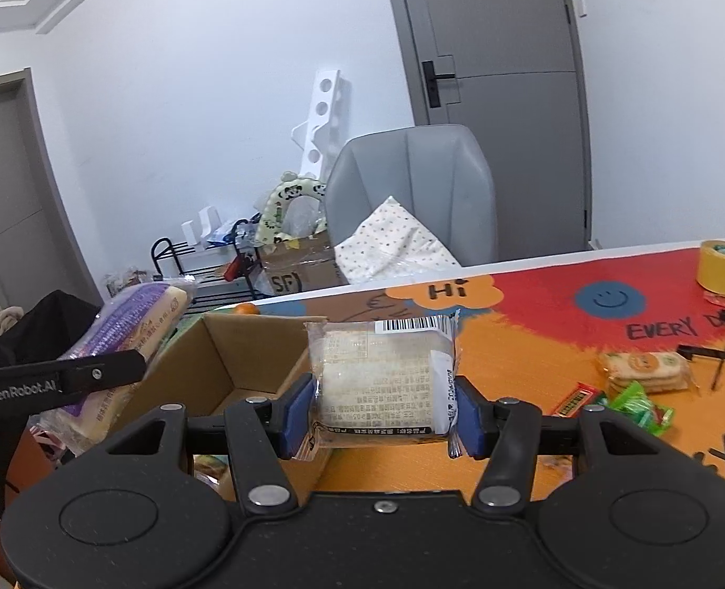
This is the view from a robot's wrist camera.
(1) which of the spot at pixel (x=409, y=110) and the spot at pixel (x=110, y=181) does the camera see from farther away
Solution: the spot at pixel (x=110, y=181)
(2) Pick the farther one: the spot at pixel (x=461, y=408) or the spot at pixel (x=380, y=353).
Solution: the spot at pixel (x=380, y=353)
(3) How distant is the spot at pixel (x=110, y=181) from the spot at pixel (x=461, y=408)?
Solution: 276 cm
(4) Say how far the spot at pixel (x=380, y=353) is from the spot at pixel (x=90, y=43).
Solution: 284 cm
